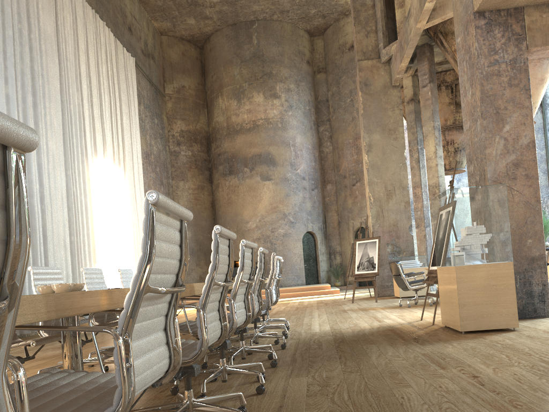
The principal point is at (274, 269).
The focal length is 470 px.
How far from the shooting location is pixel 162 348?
1644 millimetres

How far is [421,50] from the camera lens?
39.3 feet

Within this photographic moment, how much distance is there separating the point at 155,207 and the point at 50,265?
9684 millimetres

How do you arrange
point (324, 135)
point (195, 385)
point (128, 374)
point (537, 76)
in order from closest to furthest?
point (128, 374), point (195, 385), point (537, 76), point (324, 135)

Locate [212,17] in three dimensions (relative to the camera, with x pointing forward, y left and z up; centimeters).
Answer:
(1925, 253, 1030)

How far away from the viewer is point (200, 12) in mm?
18835

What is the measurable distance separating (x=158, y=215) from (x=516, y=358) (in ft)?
10.5

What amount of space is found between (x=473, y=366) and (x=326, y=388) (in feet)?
3.72

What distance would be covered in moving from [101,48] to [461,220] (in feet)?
148

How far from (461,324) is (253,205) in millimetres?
15332

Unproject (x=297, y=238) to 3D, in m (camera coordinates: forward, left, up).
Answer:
(19.76, -0.98, 1.29)

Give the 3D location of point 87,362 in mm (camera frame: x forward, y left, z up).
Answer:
(4156, 1653, -817)

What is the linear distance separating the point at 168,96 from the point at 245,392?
1952 cm

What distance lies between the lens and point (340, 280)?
21.2m

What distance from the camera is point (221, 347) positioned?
10.7 ft

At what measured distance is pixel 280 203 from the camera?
19.6 m

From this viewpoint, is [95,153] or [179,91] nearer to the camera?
[95,153]

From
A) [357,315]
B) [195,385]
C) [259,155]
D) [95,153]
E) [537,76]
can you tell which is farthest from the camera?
[259,155]

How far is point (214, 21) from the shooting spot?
1955cm

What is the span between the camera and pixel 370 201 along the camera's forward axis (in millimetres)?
12883

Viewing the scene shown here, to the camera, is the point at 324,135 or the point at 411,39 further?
the point at 324,135

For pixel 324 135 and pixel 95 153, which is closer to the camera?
pixel 95 153

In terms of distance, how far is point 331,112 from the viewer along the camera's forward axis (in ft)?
69.3
